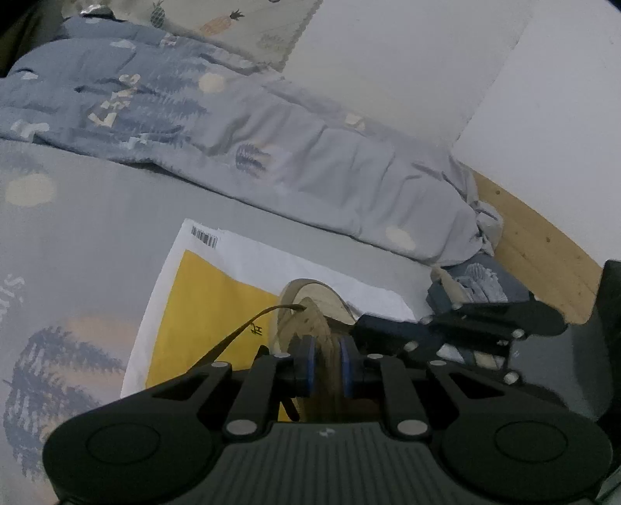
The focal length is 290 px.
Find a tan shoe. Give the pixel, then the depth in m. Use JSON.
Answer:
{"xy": [311, 310], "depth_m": 0.237}

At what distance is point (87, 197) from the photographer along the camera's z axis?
25.4 cm

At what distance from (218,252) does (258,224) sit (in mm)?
159

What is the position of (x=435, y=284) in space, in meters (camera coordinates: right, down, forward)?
(0.221, 0.024, 0.559)

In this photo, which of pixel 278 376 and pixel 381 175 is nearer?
pixel 278 376

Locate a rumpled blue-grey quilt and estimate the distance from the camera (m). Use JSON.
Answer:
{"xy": [233, 128], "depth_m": 0.588}

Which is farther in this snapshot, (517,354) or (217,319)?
(217,319)

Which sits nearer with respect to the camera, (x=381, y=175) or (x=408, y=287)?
(x=408, y=287)

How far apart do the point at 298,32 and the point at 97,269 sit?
1183 millimetres

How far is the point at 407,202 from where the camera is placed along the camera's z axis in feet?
2.866

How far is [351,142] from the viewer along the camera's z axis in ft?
2.746

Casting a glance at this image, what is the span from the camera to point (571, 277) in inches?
31.68

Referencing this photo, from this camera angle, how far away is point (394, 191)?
2.823ft

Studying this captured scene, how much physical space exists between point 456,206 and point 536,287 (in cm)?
46.9

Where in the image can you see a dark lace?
(248, 324)

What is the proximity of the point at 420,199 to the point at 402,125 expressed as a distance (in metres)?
0.636

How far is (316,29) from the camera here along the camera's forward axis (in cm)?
88.6

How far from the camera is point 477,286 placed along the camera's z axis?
51.6 cm

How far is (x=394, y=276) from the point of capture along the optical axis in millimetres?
597

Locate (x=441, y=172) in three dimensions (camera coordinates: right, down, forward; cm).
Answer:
(48.6, -41.9, 110.0)
